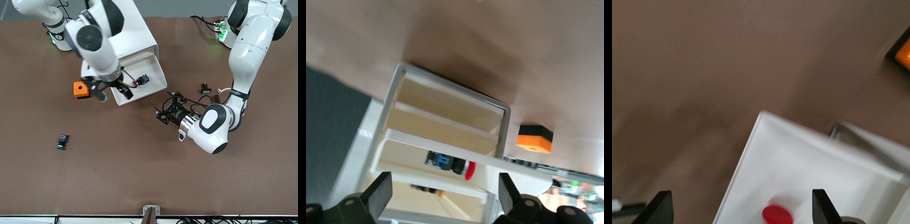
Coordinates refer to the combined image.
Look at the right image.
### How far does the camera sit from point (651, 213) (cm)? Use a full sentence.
The camera sees point (651, 213) at a depth of 12 cm.

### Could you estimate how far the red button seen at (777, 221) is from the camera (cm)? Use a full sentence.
The red button seen at (777, 221) lies at roughly 31 cm from the camera.

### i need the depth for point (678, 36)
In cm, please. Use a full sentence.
The range from the camera to point (678, 36) is 40 cm.

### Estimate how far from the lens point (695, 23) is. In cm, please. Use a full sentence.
The distance from the camera to point (695, 23) is 40 cm.

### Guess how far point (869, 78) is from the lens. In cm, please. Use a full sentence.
Seen from the camera, point (869, 78) lies at a depth of 42 cm.

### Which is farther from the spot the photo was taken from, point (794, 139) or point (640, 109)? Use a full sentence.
Of point (794, 139) and point (640, 109), the camera is farther from point (640, 109).

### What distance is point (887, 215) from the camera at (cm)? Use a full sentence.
Looking through the camera, point (887, 215) is about 25 cm away.

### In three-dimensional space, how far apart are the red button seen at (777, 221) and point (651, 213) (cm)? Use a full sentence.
Measured point to point, the red button seen at (777, 221) and point (651, 213) are 22 cm apart.

